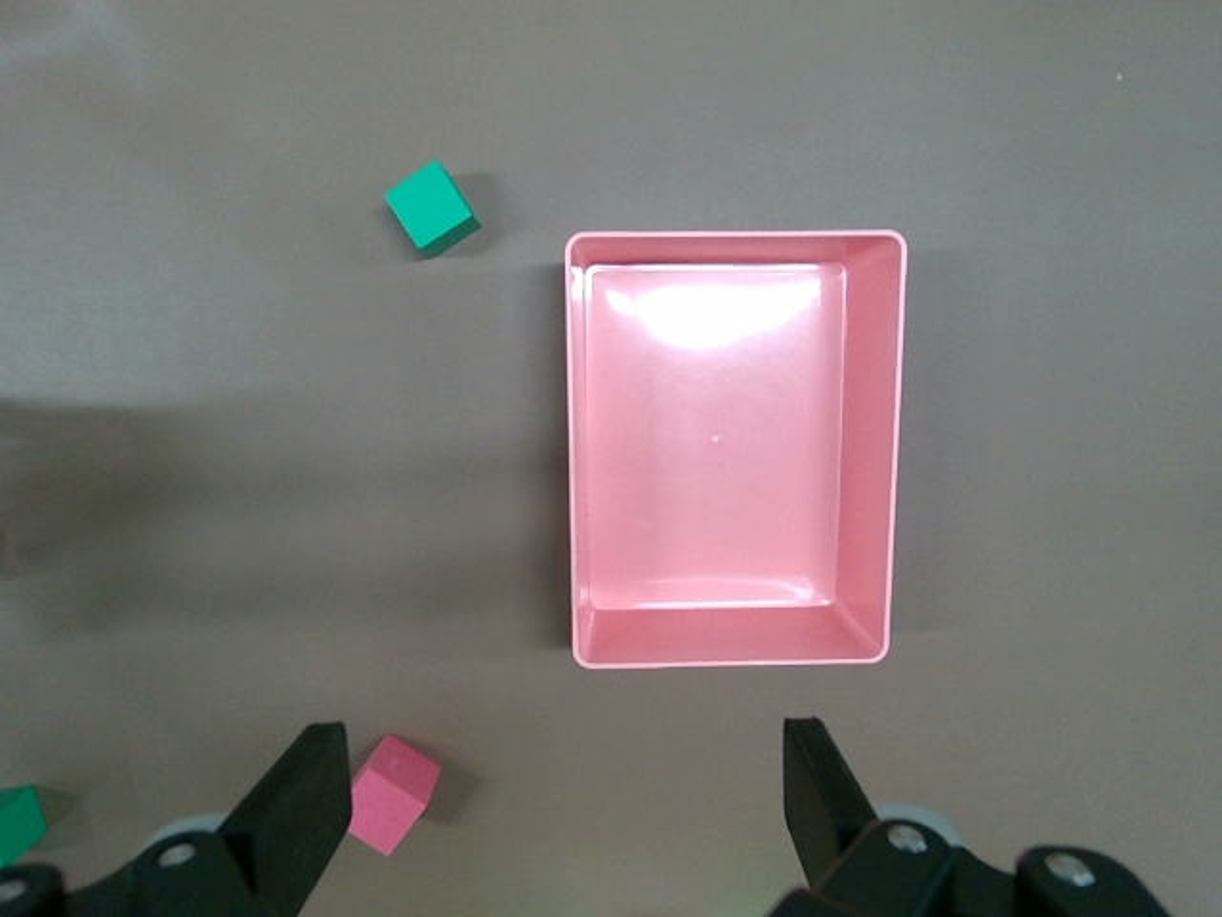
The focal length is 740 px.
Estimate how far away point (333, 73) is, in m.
0.583
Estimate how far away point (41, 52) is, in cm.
57.8
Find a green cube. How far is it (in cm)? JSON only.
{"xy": [430, 205], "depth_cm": 55.4}
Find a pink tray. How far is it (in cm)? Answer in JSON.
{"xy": [736, 354], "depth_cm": 62.3}
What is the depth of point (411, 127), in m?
0.590
